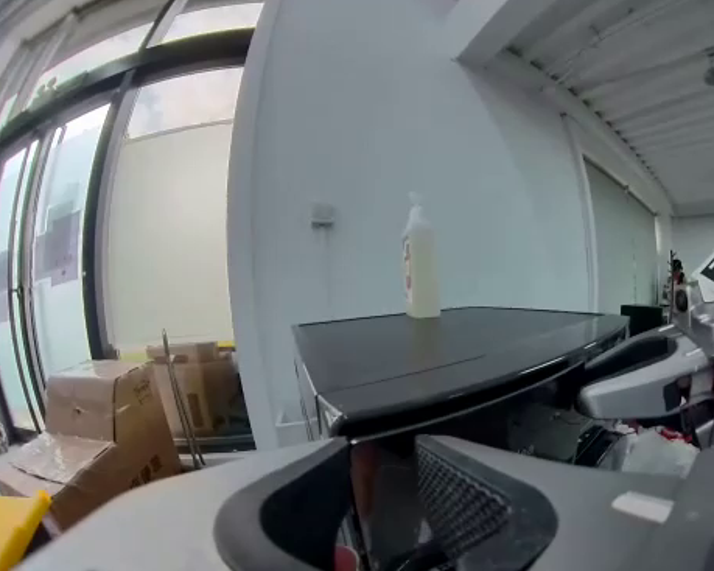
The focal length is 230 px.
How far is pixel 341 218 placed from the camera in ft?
3.089

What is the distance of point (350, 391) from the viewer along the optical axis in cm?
12.0

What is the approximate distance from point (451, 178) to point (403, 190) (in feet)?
0.921

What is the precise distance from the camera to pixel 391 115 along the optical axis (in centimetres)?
101.7

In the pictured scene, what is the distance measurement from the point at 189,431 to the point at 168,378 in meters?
0.263

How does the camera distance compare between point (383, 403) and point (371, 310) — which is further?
point (371, 310)

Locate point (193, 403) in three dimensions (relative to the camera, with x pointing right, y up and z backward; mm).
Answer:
(-1062, -701, -1222)

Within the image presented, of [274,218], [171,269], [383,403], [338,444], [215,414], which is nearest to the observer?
[338,444]

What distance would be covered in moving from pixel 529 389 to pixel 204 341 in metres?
1.323

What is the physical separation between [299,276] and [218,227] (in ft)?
1.868

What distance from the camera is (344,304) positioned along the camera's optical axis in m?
0.920

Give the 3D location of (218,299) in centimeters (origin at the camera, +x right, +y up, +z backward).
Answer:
(-68.4, -5.1, -108.9)

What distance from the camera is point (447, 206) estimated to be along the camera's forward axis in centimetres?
104.7

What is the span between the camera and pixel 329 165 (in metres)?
0.945

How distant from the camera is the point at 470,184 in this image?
3.570 ft

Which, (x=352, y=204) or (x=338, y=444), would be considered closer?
(x=338, y=444)

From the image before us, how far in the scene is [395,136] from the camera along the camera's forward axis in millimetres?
1015

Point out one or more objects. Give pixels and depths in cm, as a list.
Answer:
- pale bottle (422, 257): 51.1 cm
